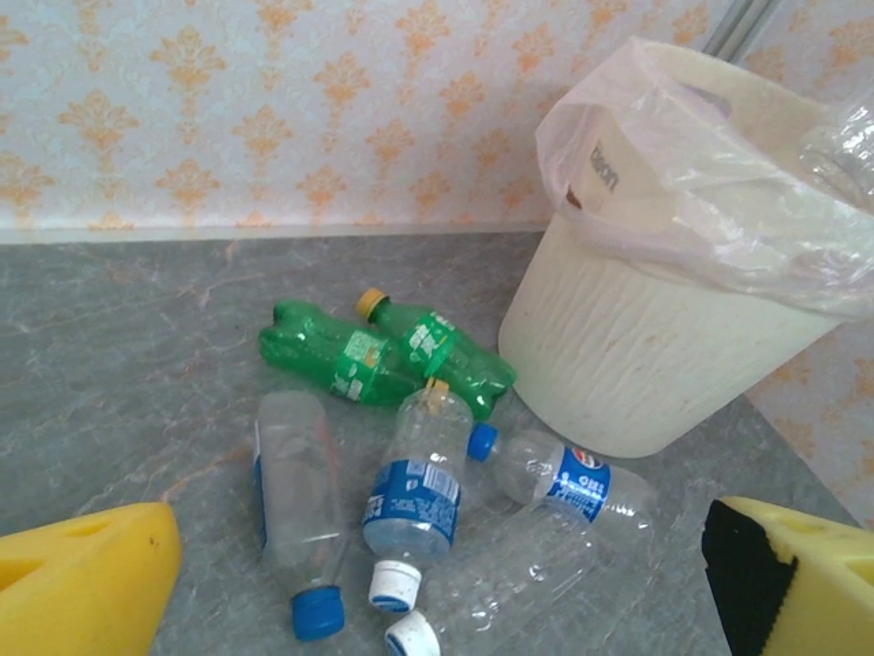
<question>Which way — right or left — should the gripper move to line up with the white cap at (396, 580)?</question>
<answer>left</answer>
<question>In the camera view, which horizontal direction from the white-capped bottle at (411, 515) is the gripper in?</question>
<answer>right</answer>
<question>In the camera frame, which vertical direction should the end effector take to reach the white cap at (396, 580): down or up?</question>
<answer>down</answer>
